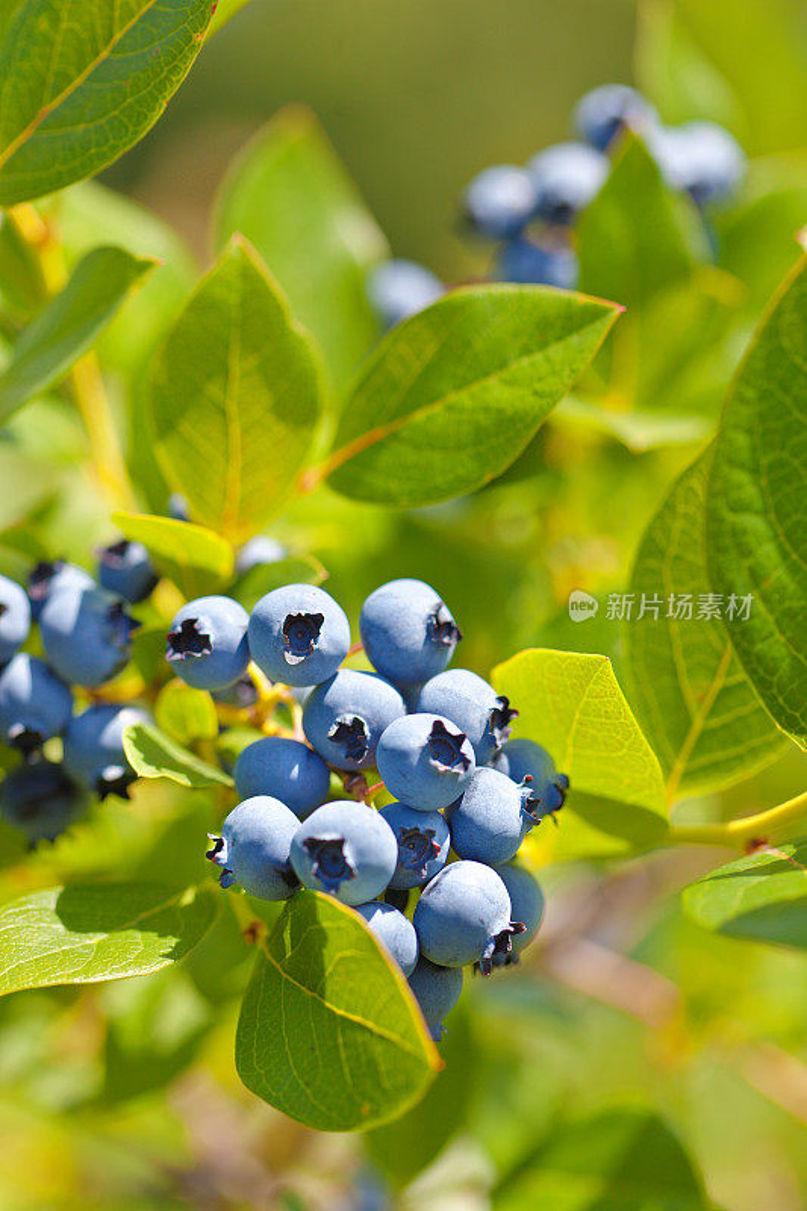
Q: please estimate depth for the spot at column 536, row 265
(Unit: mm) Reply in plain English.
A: The depth at the spot at column 536, row 265 is 325mm.
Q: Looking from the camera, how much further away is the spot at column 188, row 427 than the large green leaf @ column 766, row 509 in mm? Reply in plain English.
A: The range offset of the spot at column 188, row 427 beyond the large green leaf @ column 766, row 509 is 37mm.
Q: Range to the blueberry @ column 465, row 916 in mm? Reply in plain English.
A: The distance from the camera to the blueberry @ column 465, row 916 is 207mm.
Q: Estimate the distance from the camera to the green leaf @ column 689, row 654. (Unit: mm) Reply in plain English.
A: The estimated depth of the green leaf @ column 689, row 654 from the camera is 245mm.
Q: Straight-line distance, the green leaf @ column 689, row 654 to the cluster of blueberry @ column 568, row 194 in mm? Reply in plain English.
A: The straight-line distance between the green leaf @ column 689, row 654 and the cluster of blueberry @ column 568, row 194 is 112mm.
